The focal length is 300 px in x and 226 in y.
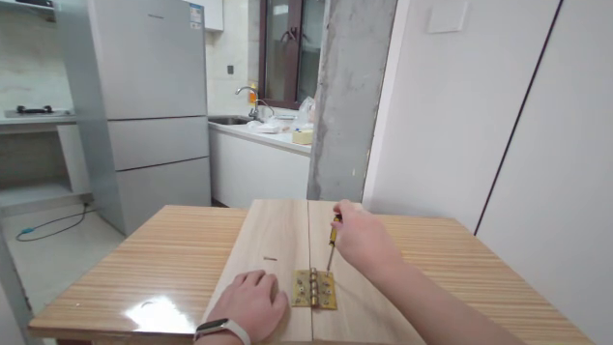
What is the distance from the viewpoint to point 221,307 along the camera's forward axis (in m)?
0.474

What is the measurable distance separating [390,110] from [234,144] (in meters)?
1.086

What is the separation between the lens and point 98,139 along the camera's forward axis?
5.332 ft

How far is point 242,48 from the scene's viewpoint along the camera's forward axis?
2331 mm

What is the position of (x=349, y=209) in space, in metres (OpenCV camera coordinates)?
(0.063, 0.072, 0.457)

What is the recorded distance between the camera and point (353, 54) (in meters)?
0.941

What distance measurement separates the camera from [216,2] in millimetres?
2274

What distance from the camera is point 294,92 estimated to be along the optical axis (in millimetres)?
2228

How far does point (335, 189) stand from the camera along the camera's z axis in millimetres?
1180

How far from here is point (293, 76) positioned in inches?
84.73

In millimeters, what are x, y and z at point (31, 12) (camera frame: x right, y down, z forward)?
(-1616, -1248, 1680)

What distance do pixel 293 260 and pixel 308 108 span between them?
1258 millimetres

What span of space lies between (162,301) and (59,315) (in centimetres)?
16.0

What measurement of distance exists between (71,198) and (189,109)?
4.981 feet

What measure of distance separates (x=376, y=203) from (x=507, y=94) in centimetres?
63.8

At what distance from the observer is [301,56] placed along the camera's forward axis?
6.830ft

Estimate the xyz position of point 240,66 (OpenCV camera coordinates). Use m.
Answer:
(-0.542, -1.163, 2.419)

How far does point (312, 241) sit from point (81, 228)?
2156 mm
